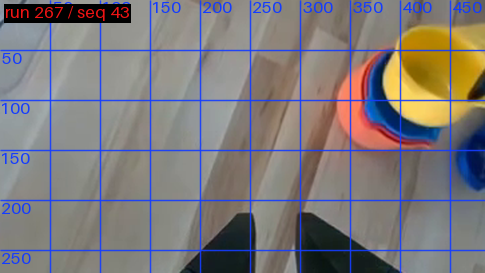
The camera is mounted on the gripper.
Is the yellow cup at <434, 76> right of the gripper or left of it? Right.
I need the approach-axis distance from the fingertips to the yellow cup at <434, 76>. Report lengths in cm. Approximately 22.9 cm.
